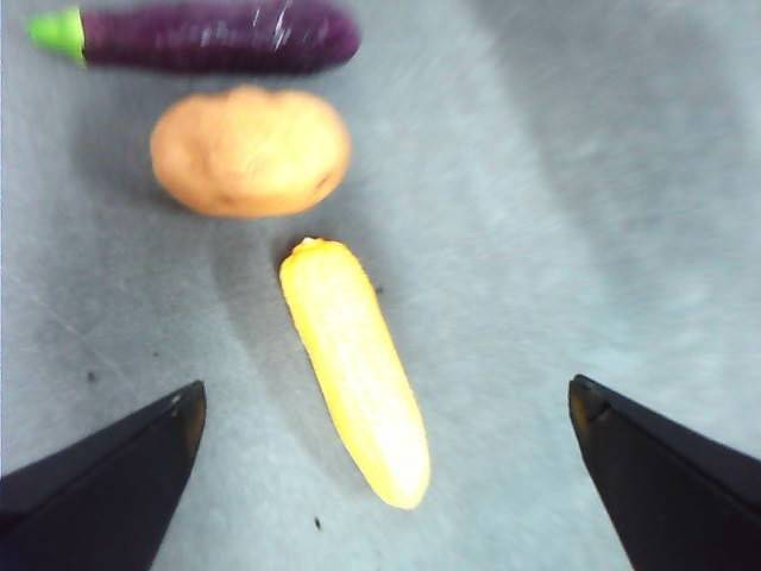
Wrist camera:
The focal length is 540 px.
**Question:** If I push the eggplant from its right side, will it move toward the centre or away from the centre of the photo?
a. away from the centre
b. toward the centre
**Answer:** a. away from the centre

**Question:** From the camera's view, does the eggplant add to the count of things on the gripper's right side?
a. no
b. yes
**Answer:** a. no

